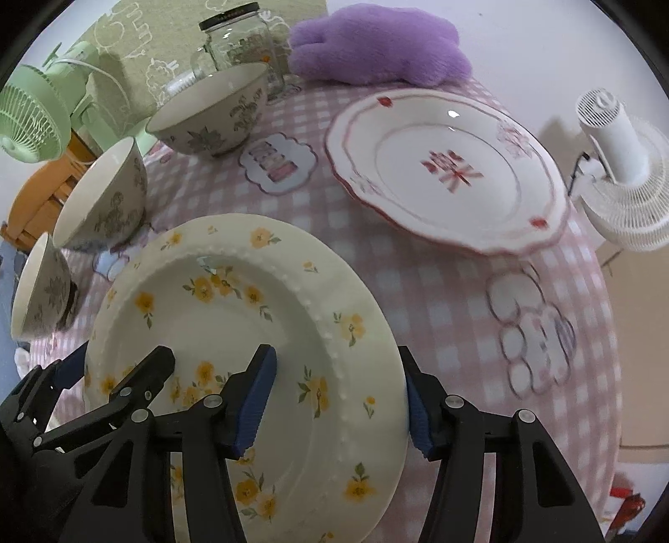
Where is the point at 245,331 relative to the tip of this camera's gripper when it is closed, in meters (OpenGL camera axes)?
(-0.047, 0.012, 0.000)

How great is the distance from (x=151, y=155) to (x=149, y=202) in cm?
12.2

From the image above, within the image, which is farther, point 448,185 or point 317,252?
point 448,185

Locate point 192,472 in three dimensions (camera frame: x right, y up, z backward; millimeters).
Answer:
(-35, -47, -45)

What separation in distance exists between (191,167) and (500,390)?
12.47 inches

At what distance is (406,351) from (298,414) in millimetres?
56

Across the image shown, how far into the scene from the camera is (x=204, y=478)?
0.145 ft

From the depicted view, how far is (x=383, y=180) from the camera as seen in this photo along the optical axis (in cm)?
16.3

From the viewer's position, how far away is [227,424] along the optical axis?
0.219 ft

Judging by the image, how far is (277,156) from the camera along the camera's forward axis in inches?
7.82

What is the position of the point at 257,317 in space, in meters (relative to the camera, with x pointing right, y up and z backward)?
(-0.039, -0.016, -0.129)

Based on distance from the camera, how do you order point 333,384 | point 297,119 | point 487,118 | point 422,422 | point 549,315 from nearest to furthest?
point 422,422
point 333,384
point 549,315
point 487,118
point 297,119

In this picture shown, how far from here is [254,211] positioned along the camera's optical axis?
0.177m

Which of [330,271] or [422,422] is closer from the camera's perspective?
[422,422]

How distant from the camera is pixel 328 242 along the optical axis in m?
0.157

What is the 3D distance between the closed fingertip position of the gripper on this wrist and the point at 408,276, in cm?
6.1

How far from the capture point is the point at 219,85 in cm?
18.9

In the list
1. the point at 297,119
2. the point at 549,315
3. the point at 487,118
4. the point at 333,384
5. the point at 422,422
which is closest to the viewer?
the point at 422,422

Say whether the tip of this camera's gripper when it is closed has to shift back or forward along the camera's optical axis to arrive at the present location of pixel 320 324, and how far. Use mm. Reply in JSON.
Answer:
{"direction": "back", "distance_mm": 26}

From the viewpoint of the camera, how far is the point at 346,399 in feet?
0.292

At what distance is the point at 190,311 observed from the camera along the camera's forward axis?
13.8 centimetres

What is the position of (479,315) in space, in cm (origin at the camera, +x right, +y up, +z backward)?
(8.2, -1.6, -12.7)

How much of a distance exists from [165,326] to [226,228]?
0.075m

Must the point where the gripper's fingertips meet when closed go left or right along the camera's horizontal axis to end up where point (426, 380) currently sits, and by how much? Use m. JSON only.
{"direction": "right", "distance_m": 0.034}

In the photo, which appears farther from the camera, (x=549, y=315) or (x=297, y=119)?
(x=297, y=119)

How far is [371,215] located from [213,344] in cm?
12.4

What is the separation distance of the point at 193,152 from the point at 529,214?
261 mm
